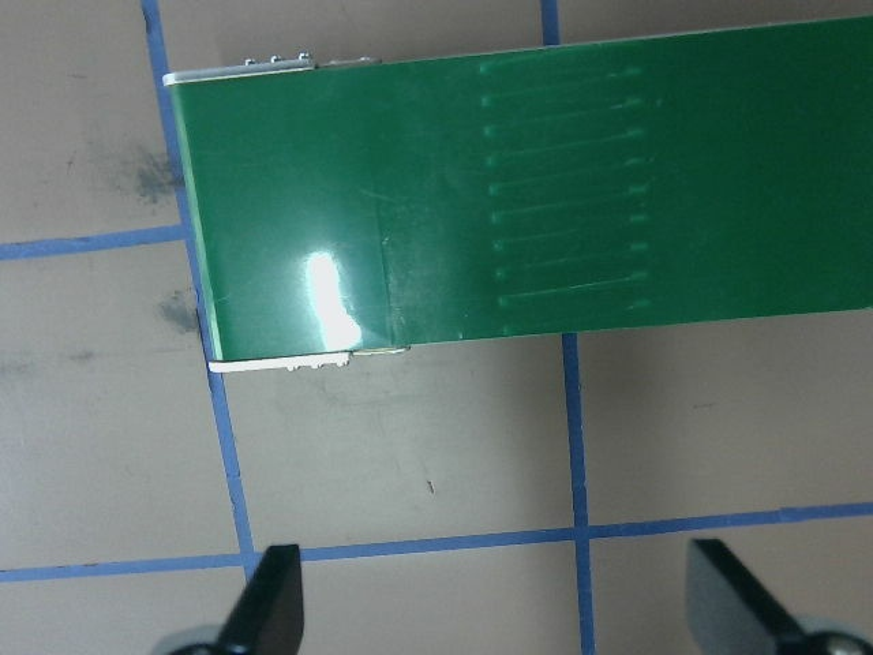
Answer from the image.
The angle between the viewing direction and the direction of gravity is 12°.
